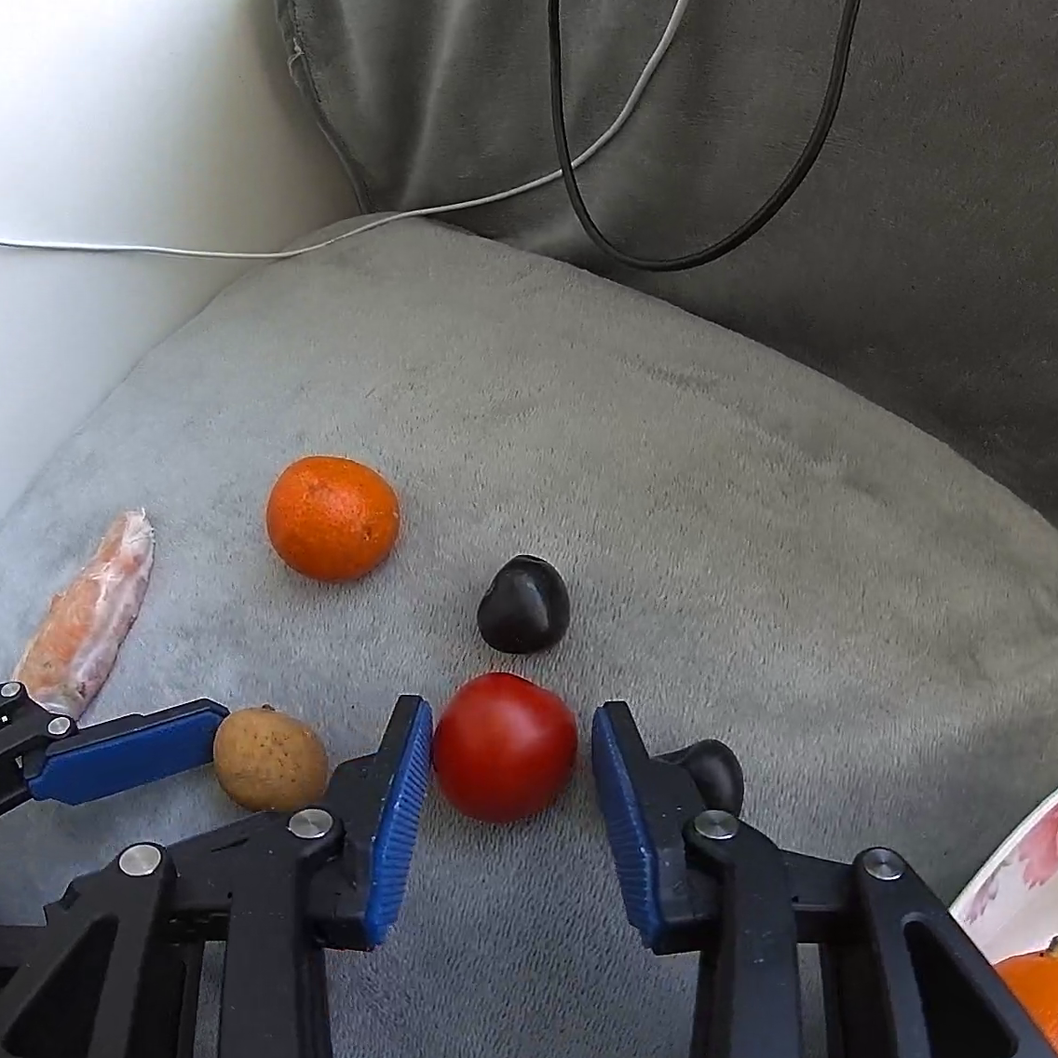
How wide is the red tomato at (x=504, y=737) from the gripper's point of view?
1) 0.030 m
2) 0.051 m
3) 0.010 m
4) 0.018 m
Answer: 1) 0.030 m
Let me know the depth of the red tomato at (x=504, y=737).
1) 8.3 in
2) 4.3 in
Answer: 2) 4.3 in
